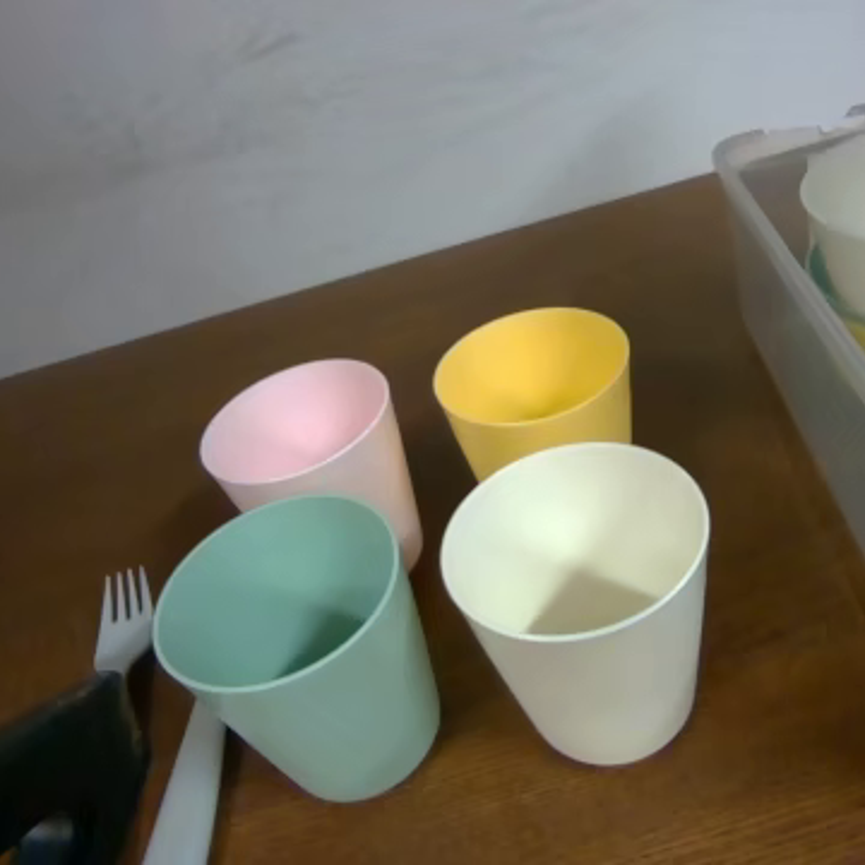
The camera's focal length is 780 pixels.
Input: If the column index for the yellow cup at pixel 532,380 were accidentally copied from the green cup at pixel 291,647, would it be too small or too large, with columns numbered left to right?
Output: too small
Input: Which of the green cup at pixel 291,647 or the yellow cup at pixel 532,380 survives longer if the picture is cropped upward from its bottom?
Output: the yellow cup
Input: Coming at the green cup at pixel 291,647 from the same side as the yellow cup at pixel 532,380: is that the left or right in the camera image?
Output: right
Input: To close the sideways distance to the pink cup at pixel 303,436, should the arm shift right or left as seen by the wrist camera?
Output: left
